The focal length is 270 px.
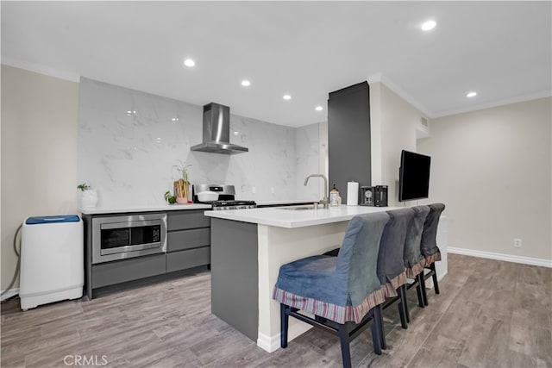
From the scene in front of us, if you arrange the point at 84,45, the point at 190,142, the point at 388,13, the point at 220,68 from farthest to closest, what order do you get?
the point at 190,142 → the point at 220,68 → the point at 84,45 → the point at 388,13

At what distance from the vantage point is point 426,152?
498 centimetres

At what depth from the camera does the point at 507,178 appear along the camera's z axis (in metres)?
4.12

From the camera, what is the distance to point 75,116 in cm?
312

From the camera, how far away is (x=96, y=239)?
268cm

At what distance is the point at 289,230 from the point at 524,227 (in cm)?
419

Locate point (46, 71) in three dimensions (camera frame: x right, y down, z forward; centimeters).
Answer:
(-251, -123, 291)

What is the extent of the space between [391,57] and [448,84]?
1283mm

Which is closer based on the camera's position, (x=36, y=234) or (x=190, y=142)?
(x=36, y=234)

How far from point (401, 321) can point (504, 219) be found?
334 cm

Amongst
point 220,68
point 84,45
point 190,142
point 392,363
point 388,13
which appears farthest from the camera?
point 190,142

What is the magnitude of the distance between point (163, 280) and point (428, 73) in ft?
13.2

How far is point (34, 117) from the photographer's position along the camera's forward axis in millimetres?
2852

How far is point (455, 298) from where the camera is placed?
2654 millimetres

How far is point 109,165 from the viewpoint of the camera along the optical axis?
335cm

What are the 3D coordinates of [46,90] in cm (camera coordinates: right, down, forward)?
(-252, -102, 292)

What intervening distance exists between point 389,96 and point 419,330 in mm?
2633

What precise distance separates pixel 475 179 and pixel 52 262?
5.79 metres

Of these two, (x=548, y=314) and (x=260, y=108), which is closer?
(x=548, y=314)

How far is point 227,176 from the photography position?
4578 mm

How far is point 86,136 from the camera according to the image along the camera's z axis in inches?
126

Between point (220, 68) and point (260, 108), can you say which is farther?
point (260, 108)

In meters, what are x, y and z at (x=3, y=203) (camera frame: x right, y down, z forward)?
(-2.73, 0.20, 2.67)
